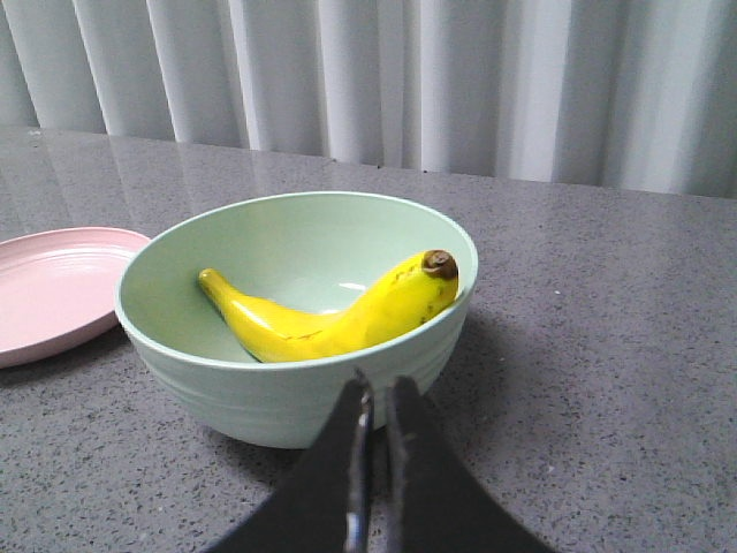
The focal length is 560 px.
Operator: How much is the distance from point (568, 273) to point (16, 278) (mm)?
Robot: 481 millimeters
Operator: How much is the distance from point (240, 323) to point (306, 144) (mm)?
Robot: 508 millimeters
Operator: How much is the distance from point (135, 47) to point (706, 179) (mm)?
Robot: 795 millimeters
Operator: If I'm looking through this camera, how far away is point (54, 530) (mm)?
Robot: 278 millimeters
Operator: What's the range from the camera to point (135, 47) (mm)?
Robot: 856 millimeters
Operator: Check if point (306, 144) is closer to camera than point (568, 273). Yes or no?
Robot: No
